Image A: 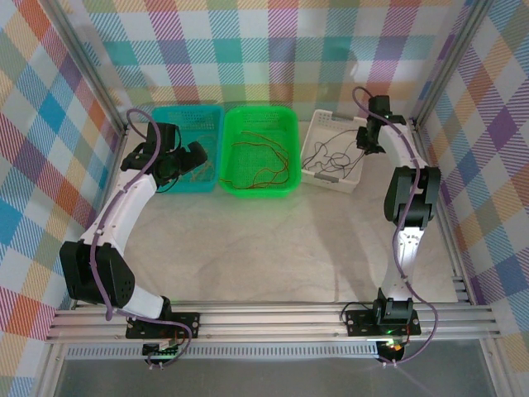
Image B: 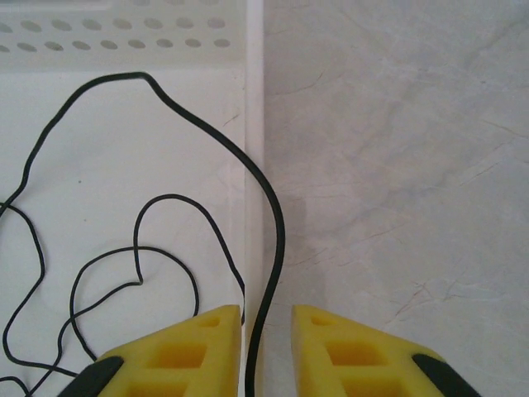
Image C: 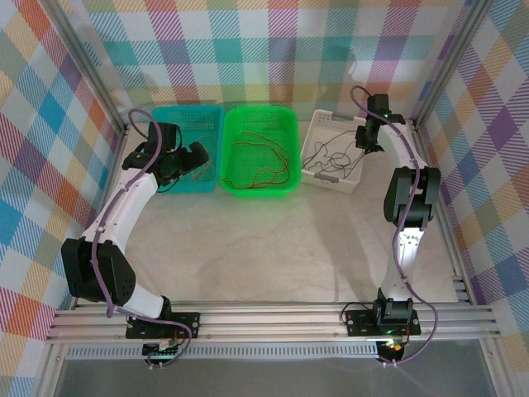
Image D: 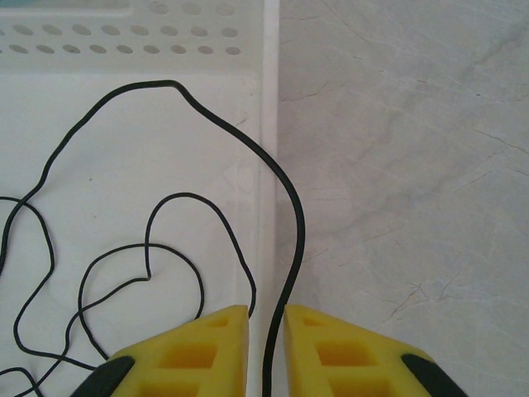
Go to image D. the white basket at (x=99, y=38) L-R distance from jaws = 8.1 centimetres left
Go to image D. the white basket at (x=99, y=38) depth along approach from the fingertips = 10.9 centimetres
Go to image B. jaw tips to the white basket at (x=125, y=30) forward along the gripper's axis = 10.3 centimetres
